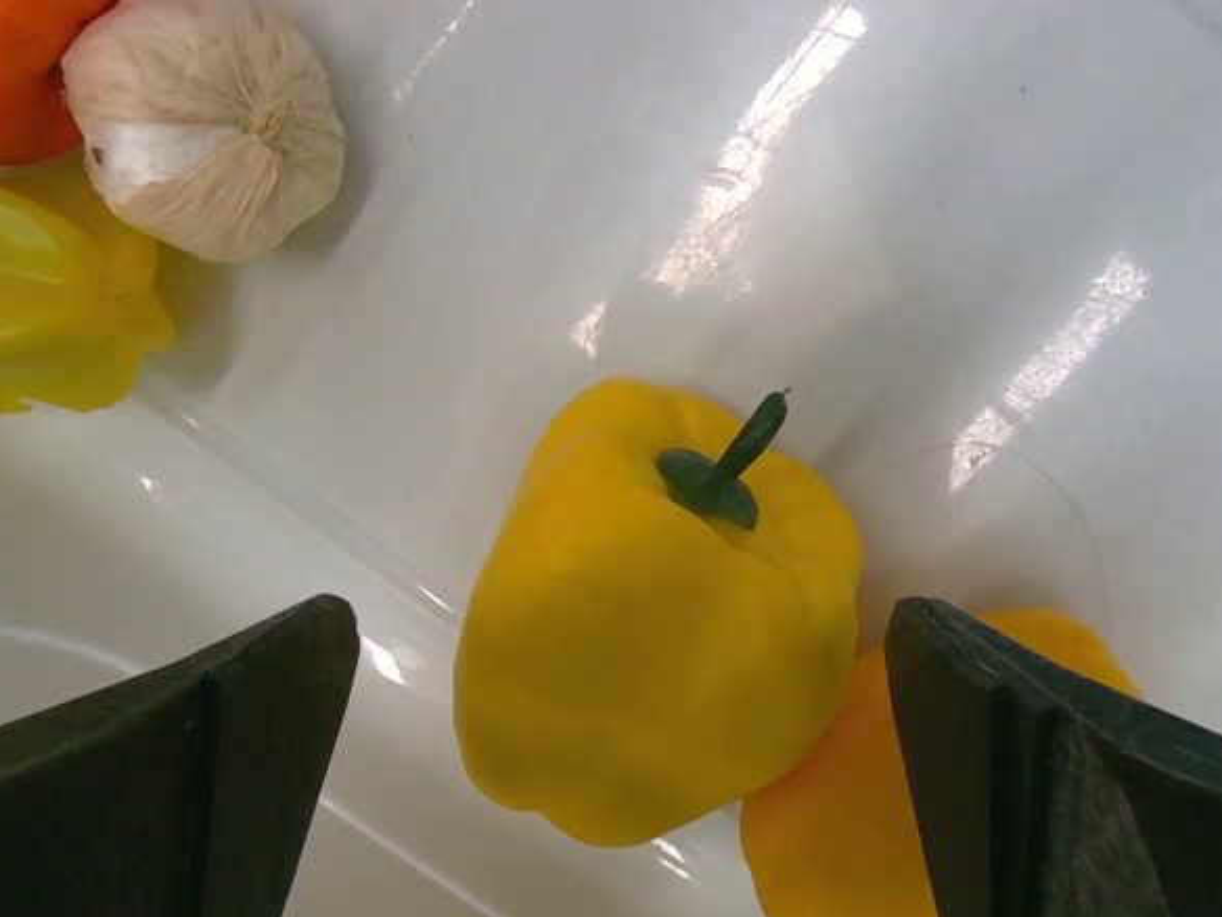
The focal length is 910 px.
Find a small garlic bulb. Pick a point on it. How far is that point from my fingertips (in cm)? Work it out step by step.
Where the fingertips would meet: at (618, 616), depth ≈ 14.9 cm
Small garlic bulb: at (195, 78), depth ≈ 15.8 cm
Forward = object depth - fingertip depth = 15.8 - 14.9 = 0.9 cm
Right of the fingertips ≈ -7.5 cm
Down from the fingertips ≈ -9.3 cm
Total distance = sqrt(forward^2 + right^2 + down^2) = sqrt(0.9^2 + (-7.5)^2 + (-9.3)^2) = 12.0 cm
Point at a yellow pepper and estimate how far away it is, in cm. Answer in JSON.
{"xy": [658, 639], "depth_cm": 14.5}
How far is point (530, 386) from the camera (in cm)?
20.4
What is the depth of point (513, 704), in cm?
14.9
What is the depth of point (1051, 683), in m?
0.103
